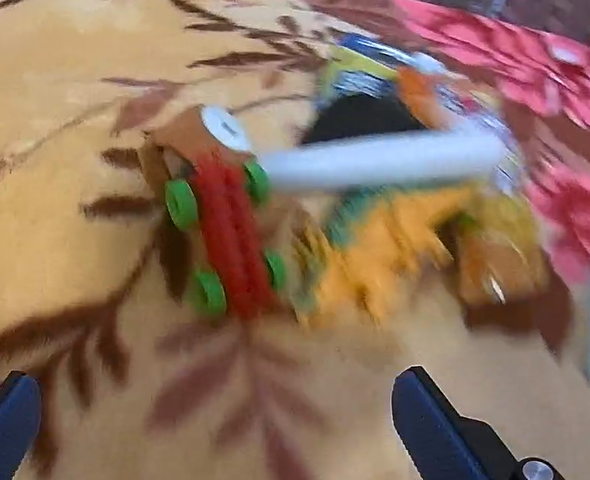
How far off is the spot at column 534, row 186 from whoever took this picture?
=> Approx. 34.7 centimeters.
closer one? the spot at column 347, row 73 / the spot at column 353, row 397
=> The spot at column 353, row 397.
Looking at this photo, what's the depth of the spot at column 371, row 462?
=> Approx. 16.5 centimeters.
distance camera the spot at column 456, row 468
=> Approx. 8.0 centimeters.
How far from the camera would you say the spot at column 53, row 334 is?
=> Approx. 16.3 centimeters.
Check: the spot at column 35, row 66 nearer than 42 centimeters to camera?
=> Yes.
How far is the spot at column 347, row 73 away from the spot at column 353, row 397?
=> Approx. 20.6 centimeters.
